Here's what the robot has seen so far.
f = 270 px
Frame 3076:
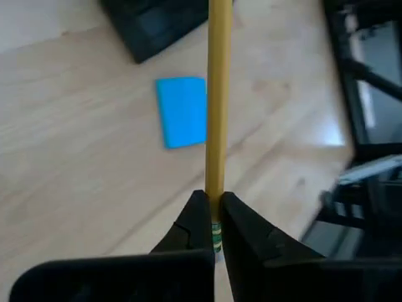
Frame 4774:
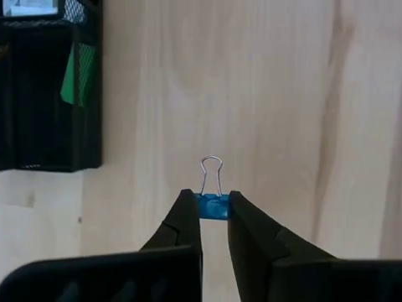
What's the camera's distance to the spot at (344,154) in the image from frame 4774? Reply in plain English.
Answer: Seen from the camera, the spot at (344,154) in the image from frame 4774 lies at a depth of 19.1cm.
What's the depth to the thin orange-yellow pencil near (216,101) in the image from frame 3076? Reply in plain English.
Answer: Seen from the camera, the thin orange-yellow pencil near (216,101) in the image from frame 3076 lies at a depth of 9.1cm.
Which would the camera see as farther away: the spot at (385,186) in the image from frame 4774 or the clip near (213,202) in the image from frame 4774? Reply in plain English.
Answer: Ranking the spot at (385,186) in the image from frame 4774 and the clip near (213,202) in the image from frame 4774 by depth, the farther comes out as the spot at (385,186) in the image from frame 4774.
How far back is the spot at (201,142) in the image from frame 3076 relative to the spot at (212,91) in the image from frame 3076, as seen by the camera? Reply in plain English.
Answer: Compared with the spot at (212,91) in the image from frame 3076, the spot at (201,142) in the image from frame 3076 is farther from the lens by 23.3cm.
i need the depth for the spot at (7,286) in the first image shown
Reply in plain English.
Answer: The spot at (7,286) in the first image shown is at a depth of 18.8cm.
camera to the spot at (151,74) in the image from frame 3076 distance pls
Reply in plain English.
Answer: The spot at (151,74) in the image from frame 3076 appears at a camera distance of 28.4cm.
